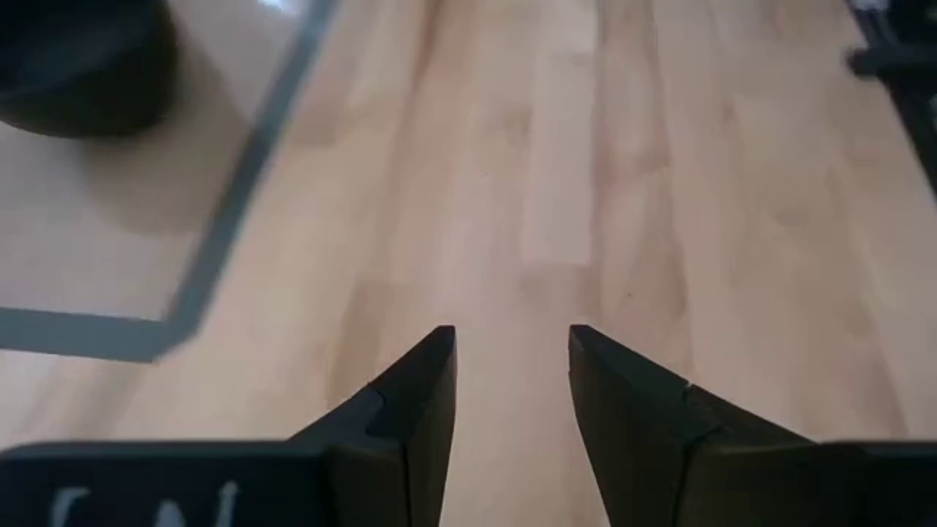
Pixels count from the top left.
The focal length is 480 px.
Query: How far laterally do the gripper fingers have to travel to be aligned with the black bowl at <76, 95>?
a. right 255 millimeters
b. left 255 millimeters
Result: b
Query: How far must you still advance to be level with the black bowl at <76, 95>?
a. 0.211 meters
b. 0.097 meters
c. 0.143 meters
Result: a
